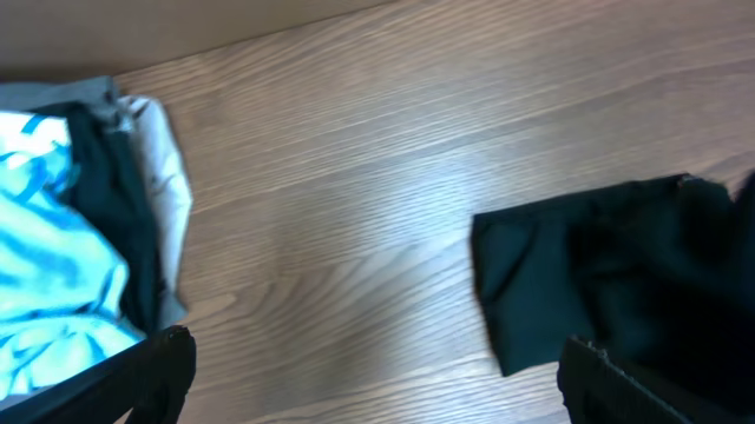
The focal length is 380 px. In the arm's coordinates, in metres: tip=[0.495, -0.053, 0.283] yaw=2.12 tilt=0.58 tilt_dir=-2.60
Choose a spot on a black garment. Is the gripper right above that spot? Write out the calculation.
Black garment: pixel (106, 194)
Where the gripper would land: (374, 281)
Gap right in the image: about -0.210 m
Gap up in the image: about 0.069 m
Image right, in the arm's axes = (cos(yaw), sin(yaw)) = (cos(2.12), sin(2.12)) = (-0.522, 0.853)
Image up, in the arm's axes = (-sin(yaw), cos(yaw)) = (-0.853, -0.522)
Move = gap right * image right + gap up * image up = -0.210 * (-0.522, 0.853) + 0.069 * (-0.853, -0.522) = (0.051, -0.215) m
Target = tip + move = (0.495, -0.053) + (0.051, -0.215) = (0.546, -0.268) m
Distance to move = sqrt(0.051^2 + (-0.215)^2) = 0.221 m
Lined up (within 0.02 m)? 0.221 >= 0.02, so no
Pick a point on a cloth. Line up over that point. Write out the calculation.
Cloth: pixel (64, 272)
Where the gripper would land: (374, 281)
Gap right in the image: about -0.207 m
Gap up in the image: about 0.011 m
Image right, in the arm's axes = (cos(yaw), sin(yaw)) = (cos(2.12), sin(2.12)) = (-0.522, 0.853)
Image up, in the arm's axes = (-sin(yaw), cos(yaw)) = (-0.853, -0.522)
Move = gap right * image right + gap up * image up = -0.207 * (-0.522, 0.853) + 0.011 * (-0.853, -0.522) = (0.099, -0.182) m
Target = tip + move = (0.495, -0.053) + (0.099, -0.182) = (0.594, -0.235) m
Distance to move = sqrt(0.099^2 + (-0.182)^2) = 0.207 m
Lined up before the move (within 0.02 m)? 0.207 >= 0.02, so no
